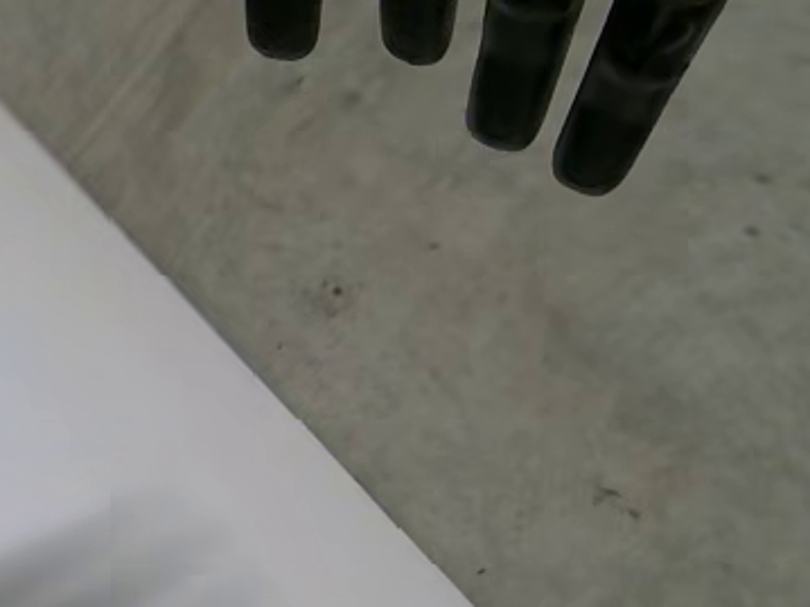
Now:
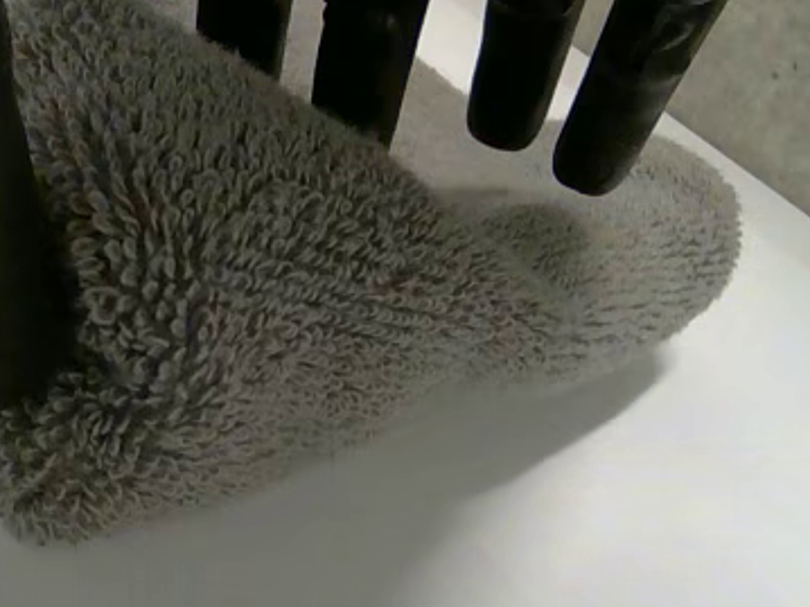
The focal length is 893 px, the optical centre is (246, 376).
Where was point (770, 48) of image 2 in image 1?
[207, 182]
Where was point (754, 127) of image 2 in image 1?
[193, 256]
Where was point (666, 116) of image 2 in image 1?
[118, 233]
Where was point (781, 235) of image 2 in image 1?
[168, 372]
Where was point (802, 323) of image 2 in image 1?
[109, 478]
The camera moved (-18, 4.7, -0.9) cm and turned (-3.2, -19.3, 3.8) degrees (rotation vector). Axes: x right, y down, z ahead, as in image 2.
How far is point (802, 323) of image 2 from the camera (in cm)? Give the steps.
Match in image 1: (109, 478)
Lens distortion: small
Without the rotation = (109, 478) rotated by (3.2, 19.3, -3.8) degrees = (418, 427)
Disparity in x = 418 - 802 = -384 px
Pixels from centre = 418 - 246 = 172 px
Depth = (focal length · move right - pixels from centre · move ahead) / disparity = (893 · (-18) - 172 · (-0.9)) / (-384) = (-16074 - (-154.8)) / (-384) = -15919.2 / (-384) = 41.5 cm
